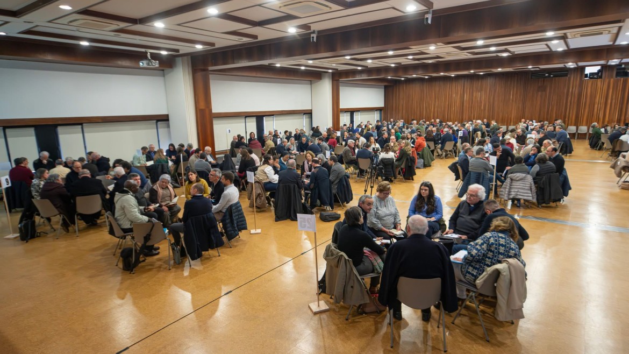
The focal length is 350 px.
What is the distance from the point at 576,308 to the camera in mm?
3715

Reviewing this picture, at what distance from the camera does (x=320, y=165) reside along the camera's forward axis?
7.16m

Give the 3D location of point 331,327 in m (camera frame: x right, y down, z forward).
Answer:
(0.17, 1.53, 3.56)

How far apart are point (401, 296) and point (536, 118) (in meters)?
20.5

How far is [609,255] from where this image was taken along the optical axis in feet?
16.3

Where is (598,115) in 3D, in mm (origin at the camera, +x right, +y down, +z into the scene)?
(14484, -3111, 17844)

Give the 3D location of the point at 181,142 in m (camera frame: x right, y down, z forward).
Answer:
(-4.40, -1.13, 11.58)

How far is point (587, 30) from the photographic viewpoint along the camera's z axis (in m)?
7.70

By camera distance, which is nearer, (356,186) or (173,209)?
(173,209)

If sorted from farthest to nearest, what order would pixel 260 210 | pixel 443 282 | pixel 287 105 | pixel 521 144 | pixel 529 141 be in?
pixel 287 105, pixel 521 144, pixel 529 141, pixel 260 210, pixel 443 282

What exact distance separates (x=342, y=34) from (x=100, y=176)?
237 inches

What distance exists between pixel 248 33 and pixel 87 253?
17.0 ft

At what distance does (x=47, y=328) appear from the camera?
3.64 m

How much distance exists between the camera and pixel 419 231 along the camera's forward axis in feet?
9.91

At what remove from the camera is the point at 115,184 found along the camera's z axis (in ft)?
20.0

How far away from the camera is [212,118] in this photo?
11828 millimetres

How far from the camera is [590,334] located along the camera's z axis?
3301 mm

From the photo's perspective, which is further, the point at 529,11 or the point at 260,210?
the point at 260,210

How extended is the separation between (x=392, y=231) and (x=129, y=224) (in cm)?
374

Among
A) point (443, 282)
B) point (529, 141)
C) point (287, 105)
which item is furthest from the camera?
point (287, 105)

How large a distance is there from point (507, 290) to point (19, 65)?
1096 centimetres

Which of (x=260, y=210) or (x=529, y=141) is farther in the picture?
(x=529, y=141)

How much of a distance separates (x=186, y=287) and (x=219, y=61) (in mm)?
7614
